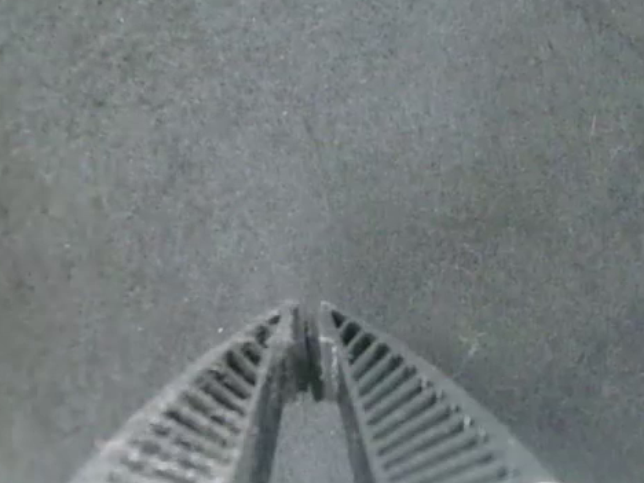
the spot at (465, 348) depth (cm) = 15.2
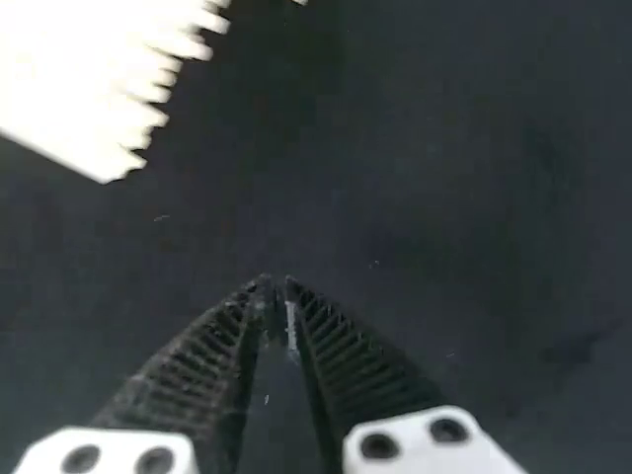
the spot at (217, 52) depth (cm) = 17.5
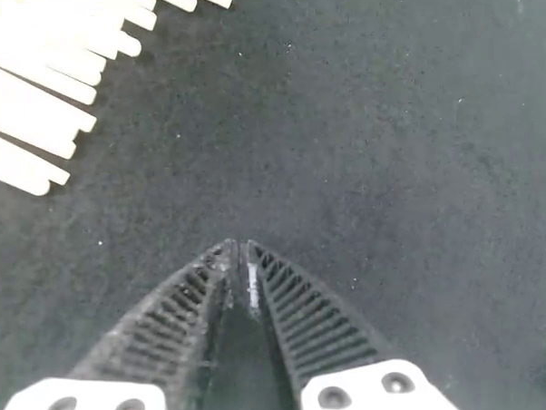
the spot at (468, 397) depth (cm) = 17.7
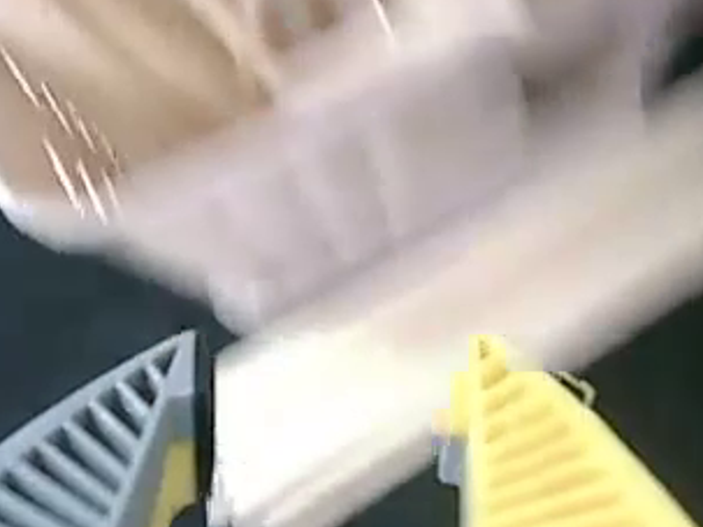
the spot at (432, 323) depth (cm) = 31.9
